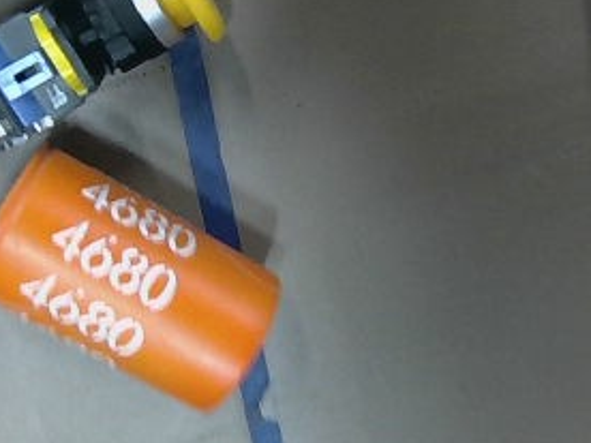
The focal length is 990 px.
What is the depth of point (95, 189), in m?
0.27
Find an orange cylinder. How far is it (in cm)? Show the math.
Pixel: (78, 255)
Edge pixels: (89, 352), (165, 211)
Size in the image = √((165 − 89)² + (352 − 211)²) = 160 px
Physical size ≈ 4.4 cm
Depth = focal length × physical size / size in the image = 990 × 4.4 / 160 = 27.2 cm
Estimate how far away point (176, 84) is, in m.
0.30
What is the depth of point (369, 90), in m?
0.31
